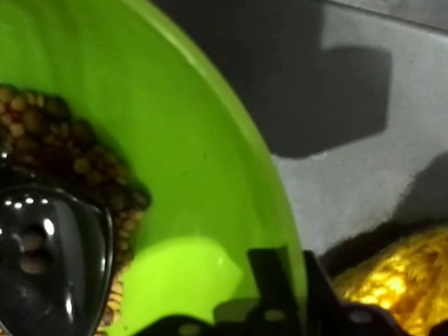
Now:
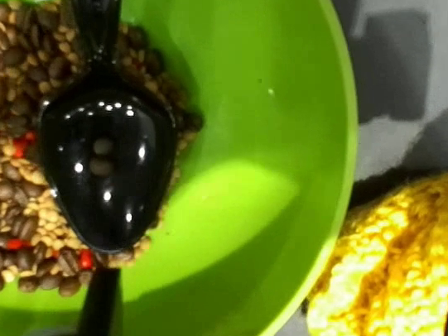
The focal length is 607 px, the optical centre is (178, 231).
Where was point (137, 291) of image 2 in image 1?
out of view
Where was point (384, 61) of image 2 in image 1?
[368, 111]
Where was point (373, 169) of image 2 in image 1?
[363, 225]
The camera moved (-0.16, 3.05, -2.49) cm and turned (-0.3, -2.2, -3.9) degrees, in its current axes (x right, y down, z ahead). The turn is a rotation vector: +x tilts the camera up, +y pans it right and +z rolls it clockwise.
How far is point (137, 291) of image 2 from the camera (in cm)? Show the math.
Same point in image 1: out of view, so can't triangulate
Depth ~ 26.4 cm
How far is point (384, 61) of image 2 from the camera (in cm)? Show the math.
Same point in image 1: (368, 111)
Lens distortion: small
With the camera's turn undone = (368, 111) rotated by (0.3, 2.2, 3.9) degrees = (402, 120)
Parallax in y = 120 - 61 = 59 px
Pixels from centre = 120 - 231 = -111 px
Depth = (focal length * move down - pixels from centre * move ahead) / parallax = (607 * 3.05 - (-111) * (-2.49)) / 59 = (1851.35 - 276.39) / 59 = 1574.96 / 59 = 26.7 cm
